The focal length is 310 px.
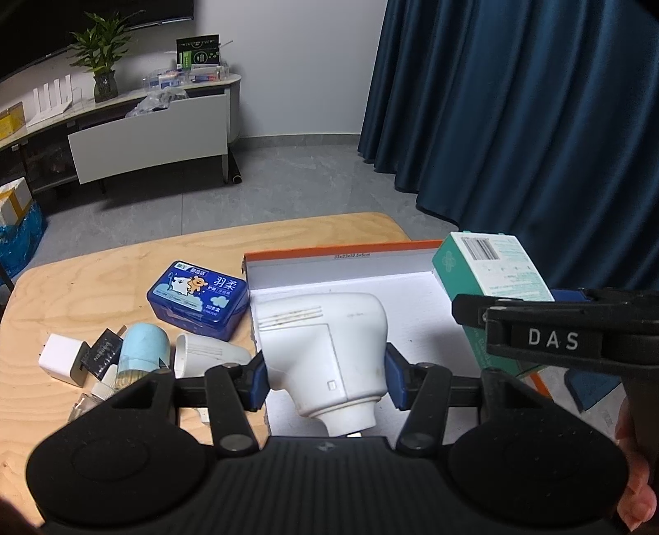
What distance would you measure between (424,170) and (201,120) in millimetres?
891

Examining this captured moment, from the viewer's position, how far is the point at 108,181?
1.141 metres

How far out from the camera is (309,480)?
4.8cm

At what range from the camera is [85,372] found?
8.14 inches

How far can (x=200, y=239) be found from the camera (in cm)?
35.9

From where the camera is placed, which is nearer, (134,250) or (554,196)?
(134,250)

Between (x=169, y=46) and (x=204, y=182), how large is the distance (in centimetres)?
69.5

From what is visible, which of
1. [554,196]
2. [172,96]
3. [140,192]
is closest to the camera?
[554,196]

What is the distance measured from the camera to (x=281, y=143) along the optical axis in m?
1.514

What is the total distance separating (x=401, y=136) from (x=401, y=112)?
4.63 inches

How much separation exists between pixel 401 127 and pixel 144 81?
1153 millimetres

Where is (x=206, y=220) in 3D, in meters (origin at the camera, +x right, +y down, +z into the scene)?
(-0.433, -0.219, 1.010)

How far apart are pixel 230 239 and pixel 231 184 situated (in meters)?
0.955

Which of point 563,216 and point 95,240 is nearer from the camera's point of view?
point 563,216

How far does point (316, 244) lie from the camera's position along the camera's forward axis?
14.70 inches

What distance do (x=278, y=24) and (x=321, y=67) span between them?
323 mm

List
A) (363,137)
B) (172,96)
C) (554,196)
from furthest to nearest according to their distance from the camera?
(363,137) > (172,96) > (554,196)

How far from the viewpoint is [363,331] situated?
117 millimetres

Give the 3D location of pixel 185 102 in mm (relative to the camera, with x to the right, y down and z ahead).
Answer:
(-472, -591, 802)

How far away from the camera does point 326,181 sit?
1.313 m

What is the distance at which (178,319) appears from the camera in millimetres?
252

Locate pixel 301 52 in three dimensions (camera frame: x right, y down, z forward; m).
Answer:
(-0.135, -1.097, 1.167)
